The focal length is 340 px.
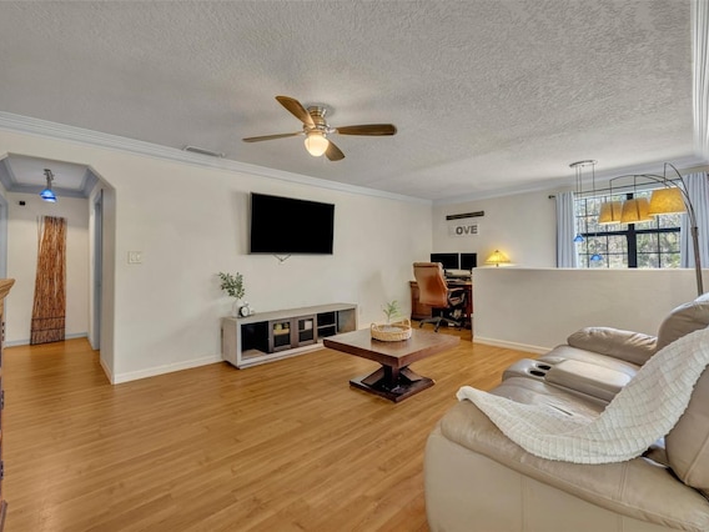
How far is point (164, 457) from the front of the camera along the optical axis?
6.57 ft

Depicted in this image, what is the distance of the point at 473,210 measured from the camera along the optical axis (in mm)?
6310

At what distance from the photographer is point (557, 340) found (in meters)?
3.97

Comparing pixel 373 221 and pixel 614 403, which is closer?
pixel 614 403

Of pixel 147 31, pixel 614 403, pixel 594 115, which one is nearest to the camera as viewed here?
pixel 614 403

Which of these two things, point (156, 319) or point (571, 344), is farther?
point (156, 319)

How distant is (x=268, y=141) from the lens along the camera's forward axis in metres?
3.41

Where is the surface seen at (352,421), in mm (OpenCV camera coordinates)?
(-14, 1105, 2430)

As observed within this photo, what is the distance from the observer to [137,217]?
3364 millimetres

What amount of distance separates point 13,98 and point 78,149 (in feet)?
2.14

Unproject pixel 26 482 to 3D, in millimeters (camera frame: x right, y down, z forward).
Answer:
(-1728, 1141, 1781)

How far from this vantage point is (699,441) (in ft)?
2.62

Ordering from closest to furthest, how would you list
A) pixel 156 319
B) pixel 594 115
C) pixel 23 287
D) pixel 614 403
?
pixel 614 403
pixel 594 115
pixel 156 319
pixel 23 287

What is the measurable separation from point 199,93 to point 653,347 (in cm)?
346

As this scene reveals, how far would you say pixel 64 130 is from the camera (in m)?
2.92

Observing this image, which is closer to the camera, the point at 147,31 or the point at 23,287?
the point at 147,31

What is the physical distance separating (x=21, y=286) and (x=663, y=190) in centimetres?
781

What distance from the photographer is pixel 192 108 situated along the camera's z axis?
2.64 m

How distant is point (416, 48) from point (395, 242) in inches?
168

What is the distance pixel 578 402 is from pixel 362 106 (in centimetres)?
237

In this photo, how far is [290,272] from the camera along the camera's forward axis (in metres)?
4.60

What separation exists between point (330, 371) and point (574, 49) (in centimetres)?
320

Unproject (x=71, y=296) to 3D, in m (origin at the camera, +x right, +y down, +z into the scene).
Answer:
(-4.35, 0.47, 5.20)
